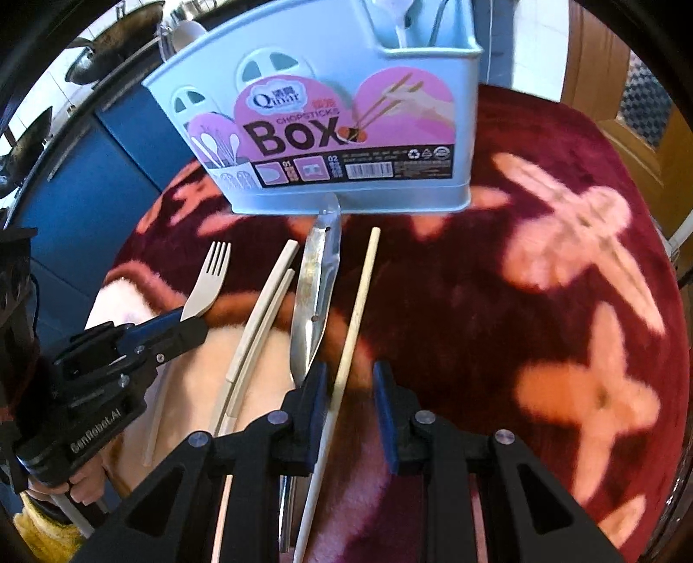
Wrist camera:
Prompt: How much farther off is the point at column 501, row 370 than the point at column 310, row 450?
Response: roughly 3.4 cm

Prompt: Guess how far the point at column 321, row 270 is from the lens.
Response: roughly 14.0 cm

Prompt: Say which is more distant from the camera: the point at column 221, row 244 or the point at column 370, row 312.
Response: the point at column 221, row 244

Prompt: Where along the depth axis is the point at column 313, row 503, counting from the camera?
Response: roughly 9.6 cm

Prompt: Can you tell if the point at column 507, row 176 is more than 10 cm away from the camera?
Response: yes

